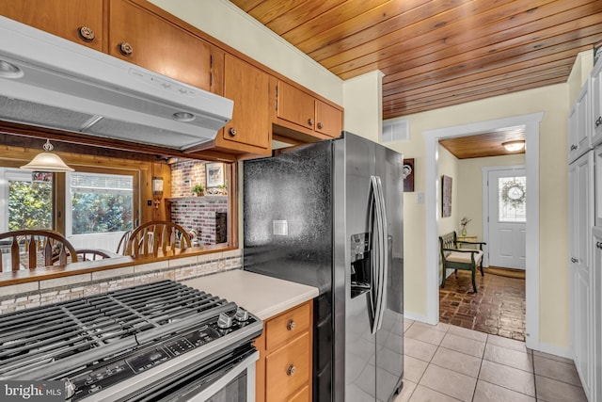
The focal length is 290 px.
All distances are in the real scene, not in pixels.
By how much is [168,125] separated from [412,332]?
3.05m

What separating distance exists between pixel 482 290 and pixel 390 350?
3447mm

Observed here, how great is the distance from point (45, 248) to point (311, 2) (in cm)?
191

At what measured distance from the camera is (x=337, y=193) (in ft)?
4.92

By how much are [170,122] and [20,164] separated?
1.81 meters

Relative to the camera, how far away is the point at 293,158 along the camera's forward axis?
1695 mm

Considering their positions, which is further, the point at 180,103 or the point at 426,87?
the point at 426,87

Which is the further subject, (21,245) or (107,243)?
(107,243)

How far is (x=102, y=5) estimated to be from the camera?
3.59 feet

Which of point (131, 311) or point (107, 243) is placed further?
point (107, 243)

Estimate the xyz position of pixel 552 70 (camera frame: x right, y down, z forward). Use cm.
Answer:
(204, -106, 236)

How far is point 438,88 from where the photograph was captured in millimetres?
2734

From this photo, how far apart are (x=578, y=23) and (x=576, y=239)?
1.47 meters

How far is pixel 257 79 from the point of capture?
1.66 m

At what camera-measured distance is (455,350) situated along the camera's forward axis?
2.70 metres

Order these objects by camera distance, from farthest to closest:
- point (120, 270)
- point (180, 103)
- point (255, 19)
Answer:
point (255, 19)
point (120, 270)
point (180, 103)

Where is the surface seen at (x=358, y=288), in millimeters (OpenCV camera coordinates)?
(326, 493, 1647)

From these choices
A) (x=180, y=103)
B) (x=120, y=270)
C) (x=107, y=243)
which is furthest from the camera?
(x=107, y=243)

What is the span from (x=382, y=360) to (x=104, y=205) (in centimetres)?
356

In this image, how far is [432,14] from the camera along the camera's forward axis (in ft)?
5.43

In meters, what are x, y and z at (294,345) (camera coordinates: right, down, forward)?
(-0.03, 0.72, 1.46)

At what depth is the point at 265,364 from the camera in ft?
4.29

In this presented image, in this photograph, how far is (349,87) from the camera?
251 cm
